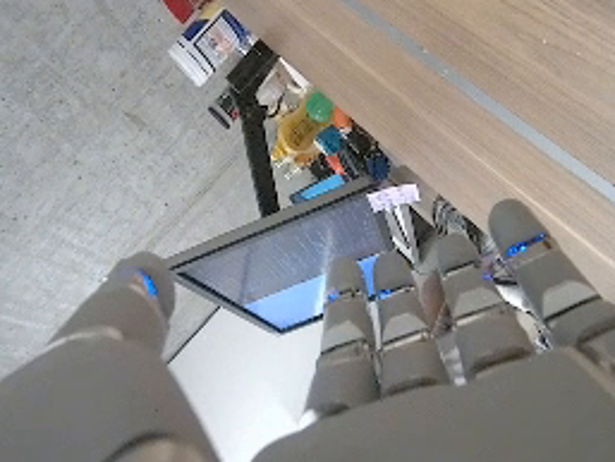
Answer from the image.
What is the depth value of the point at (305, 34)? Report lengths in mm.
637
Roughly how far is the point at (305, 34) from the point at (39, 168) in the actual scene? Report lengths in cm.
104.5
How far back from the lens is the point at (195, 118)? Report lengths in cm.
170.2
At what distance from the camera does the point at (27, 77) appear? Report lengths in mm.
1223
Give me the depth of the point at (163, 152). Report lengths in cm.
169.3
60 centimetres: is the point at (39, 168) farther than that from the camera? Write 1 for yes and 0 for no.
1
